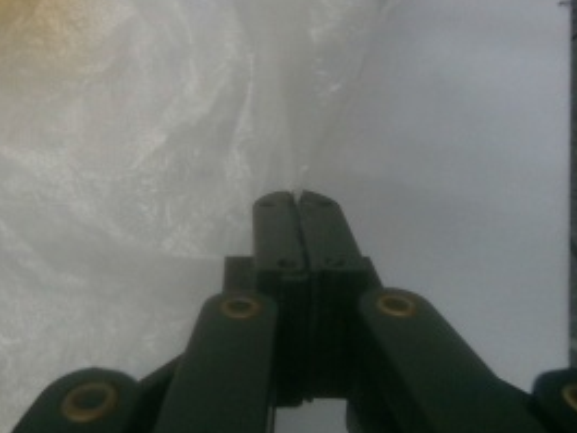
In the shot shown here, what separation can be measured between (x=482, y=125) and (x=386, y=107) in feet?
0.10

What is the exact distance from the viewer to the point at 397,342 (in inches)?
2.53

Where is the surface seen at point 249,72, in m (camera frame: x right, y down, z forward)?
(-0.013, -0.046, 0.150)

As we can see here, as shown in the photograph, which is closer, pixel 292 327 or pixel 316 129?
pixel 292 327

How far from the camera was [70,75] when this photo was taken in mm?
153

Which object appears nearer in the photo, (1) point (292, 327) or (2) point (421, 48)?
(1) point (292, 327)

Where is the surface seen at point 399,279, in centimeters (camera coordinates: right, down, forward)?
(3.1, 1.8, 13.7)

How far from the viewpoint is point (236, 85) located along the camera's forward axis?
0.489 ft

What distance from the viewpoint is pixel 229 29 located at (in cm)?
15.7

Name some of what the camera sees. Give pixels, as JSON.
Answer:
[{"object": "film", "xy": [59, 155]}]

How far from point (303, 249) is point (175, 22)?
11.0 centimetres

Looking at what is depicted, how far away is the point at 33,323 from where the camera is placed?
0.12 metres

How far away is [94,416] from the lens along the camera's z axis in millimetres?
52

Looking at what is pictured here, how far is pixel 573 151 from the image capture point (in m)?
0.86

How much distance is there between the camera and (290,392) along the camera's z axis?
3.21 inches

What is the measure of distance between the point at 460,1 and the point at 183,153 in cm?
10.8

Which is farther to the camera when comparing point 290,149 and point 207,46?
point 207,46

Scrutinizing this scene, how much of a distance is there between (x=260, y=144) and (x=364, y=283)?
7.0 centimetres
